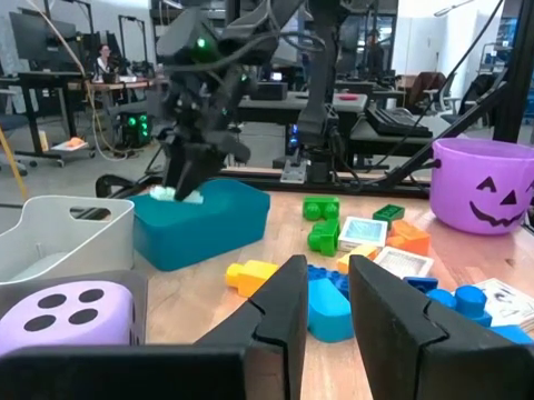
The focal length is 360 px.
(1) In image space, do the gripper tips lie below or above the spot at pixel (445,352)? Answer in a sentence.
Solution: The gripper tips appear above the spot at pixel (445,352) in the shot.
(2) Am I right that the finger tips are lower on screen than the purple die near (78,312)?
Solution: No.
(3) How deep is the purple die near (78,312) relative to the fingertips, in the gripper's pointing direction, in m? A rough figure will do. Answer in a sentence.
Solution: Depth-wise, along the approach, the purple die near (78,312) lies in front of the fingers by 0.11m.
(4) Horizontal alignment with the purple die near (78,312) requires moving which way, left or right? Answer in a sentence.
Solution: To center on the purple die near (78,312), the arm must translate left.
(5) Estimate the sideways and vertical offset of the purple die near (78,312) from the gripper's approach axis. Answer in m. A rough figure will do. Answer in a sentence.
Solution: Aligning the claw with the purple die near (78,312) in the gripper's own frame takes 0.16m to the left and 0.10m down.
